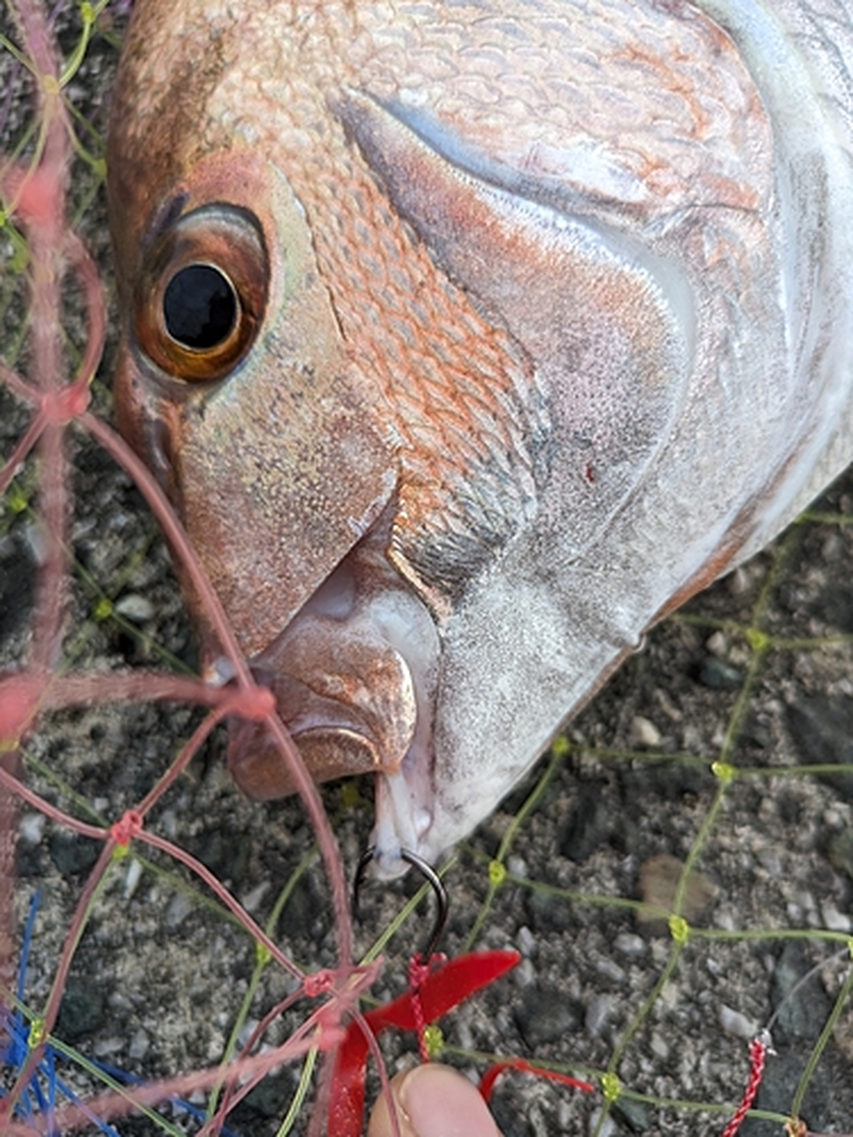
Query: How far is pixel 324,44 located from the fishing hook at 428,876? Measure in mm.
Result: Straight line: 113 millimeters.
Query: Need to know the nearer one: pixel 774,576 or pixel 337,360.
Result: It's pixel 337,360.
Query: From the camera's point of view, which is nearer: pixel 324,44 or the pebble at 797,997?
Result: Pixel 324,44, by the look of it.
Query: Need depth of the fishing hook from the camera. Measure in mm.
Result: Somewhere near 265 millimeters.
Query: How far away does pixel 262,831 sit from the point where this was shot? Measure in mm.
Result: Around 311 millimeters.
